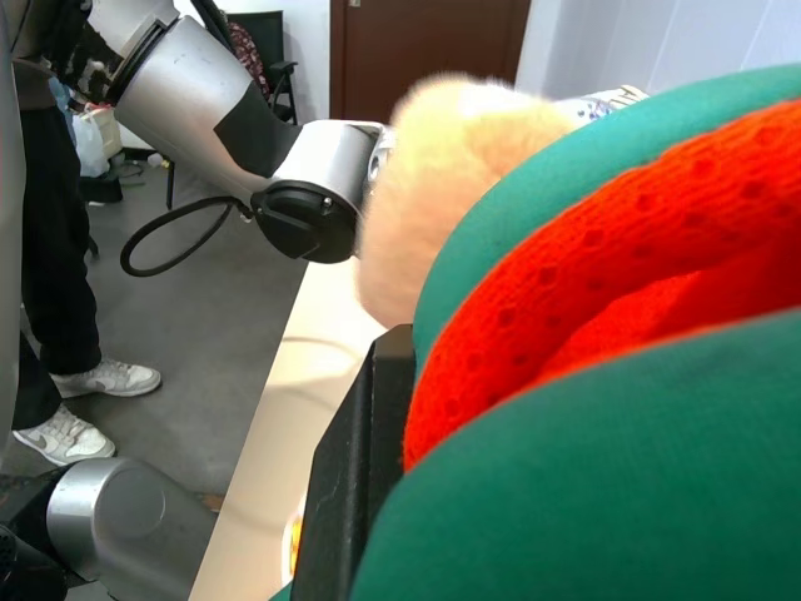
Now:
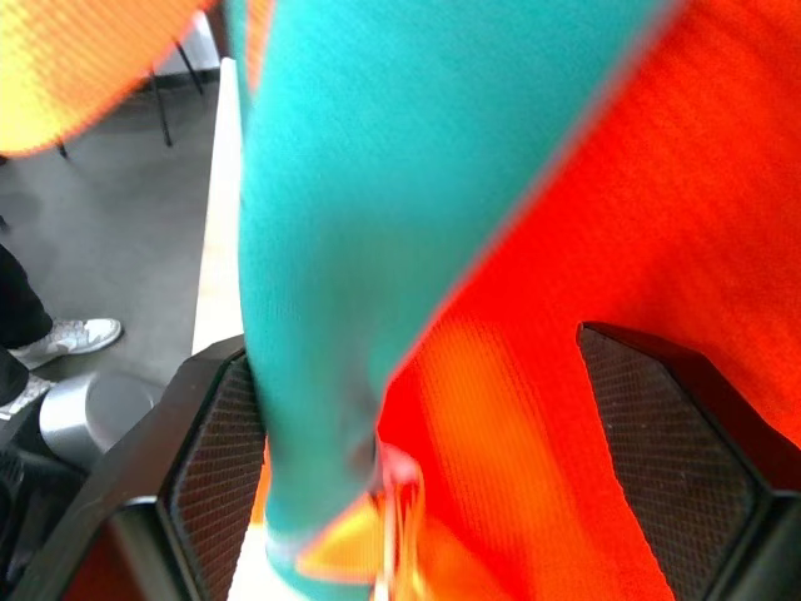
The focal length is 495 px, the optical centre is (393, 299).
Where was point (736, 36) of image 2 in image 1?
out of view
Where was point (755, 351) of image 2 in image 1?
out of view
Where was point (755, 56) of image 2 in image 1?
out of view
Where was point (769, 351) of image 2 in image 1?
out of view
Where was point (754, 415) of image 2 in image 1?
on the gripper
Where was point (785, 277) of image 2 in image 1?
out of view
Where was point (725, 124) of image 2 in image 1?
out of view
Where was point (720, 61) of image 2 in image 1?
out of view
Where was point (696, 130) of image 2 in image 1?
out of view
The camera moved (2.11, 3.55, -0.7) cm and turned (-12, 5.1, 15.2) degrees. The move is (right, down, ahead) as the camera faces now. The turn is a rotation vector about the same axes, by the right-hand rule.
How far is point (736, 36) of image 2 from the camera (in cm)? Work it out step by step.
In image 1: out of view, so can't triangulate
Estimated depth ~ 6.8 cm
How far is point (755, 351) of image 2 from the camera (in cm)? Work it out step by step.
In image 1: out of view, so can't triangulate
Estimated depth ~ 8.3 cm
